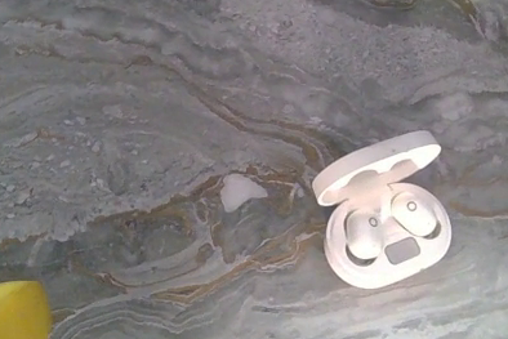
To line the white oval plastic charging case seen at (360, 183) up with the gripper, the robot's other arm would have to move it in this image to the left.
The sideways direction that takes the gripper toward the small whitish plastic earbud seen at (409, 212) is right.
